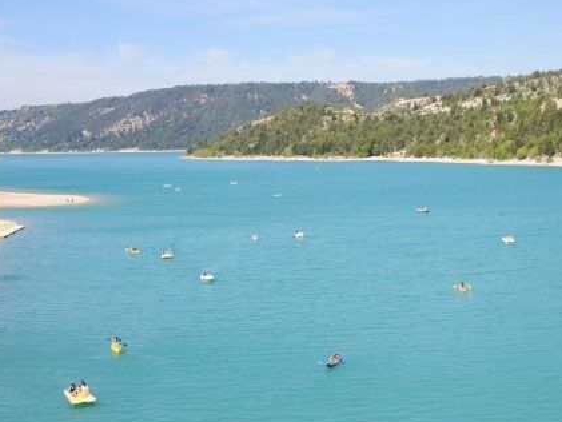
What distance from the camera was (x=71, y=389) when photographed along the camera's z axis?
5338cm

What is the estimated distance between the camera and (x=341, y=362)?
58482 mm

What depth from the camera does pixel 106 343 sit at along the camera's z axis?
6716 cm

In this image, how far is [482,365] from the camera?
5683 cm

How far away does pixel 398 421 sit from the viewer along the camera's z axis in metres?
47.0

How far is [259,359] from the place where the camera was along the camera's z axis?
60906 millimetres

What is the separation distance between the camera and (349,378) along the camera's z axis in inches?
2169

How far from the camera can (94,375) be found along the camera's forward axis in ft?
192

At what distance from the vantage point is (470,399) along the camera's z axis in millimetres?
49808
